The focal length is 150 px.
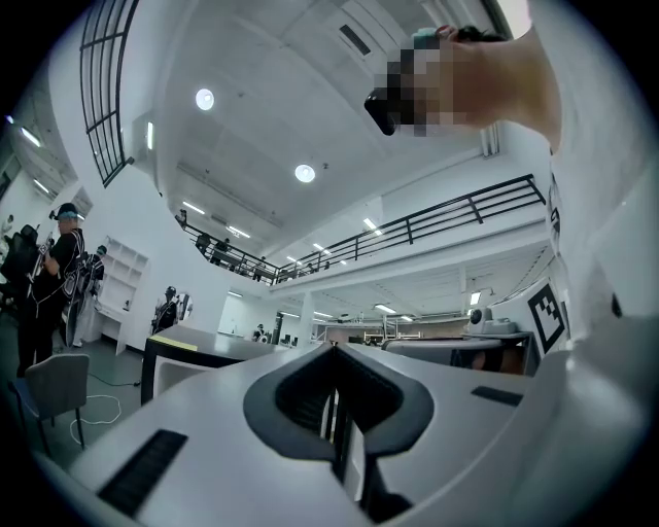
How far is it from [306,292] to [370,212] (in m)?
2.807

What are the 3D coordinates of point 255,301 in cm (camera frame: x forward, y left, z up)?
(539.5, 283.0, -135.6)

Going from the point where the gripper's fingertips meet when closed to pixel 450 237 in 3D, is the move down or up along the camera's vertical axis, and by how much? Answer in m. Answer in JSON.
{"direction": "up", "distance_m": 0.481}

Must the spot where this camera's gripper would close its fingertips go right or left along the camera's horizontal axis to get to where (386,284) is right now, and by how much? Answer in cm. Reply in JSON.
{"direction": "right", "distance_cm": 120.7}

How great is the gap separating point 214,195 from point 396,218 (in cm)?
634.5

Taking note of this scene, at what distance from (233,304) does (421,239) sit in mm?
5857

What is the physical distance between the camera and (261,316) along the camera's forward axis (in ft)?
17.643

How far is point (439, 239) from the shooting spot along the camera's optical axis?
7.120 ft

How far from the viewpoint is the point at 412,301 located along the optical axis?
4.165m

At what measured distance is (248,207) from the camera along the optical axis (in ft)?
17.767

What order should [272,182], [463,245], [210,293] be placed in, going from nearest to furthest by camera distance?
[463,245]
[210,293]
[272,182]

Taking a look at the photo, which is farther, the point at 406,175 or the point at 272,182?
the point at 272,182

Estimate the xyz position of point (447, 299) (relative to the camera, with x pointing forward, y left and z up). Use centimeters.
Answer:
(368.4, -320.8, -94.9)

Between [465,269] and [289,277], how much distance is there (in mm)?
4759

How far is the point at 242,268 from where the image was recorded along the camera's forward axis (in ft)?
15.641

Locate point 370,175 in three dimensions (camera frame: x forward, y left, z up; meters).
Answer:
(3.969, -1.086, 2.531)

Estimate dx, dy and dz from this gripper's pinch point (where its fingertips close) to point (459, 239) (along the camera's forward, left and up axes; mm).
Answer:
(1802, -1893, 434)

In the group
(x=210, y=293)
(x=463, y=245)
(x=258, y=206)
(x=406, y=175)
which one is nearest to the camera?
(x=463, y=245)

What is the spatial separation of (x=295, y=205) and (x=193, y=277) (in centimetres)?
391.7

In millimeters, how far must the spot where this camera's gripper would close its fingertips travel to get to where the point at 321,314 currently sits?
5096

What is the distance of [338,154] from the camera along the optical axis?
11.841ft

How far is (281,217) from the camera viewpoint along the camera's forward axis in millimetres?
5912

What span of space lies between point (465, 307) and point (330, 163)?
19.991 ft

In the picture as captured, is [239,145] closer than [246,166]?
Yes

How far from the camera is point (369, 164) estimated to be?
3.715 metres

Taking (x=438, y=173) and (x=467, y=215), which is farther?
(x=438, y=173)

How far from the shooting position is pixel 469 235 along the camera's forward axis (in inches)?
72.11
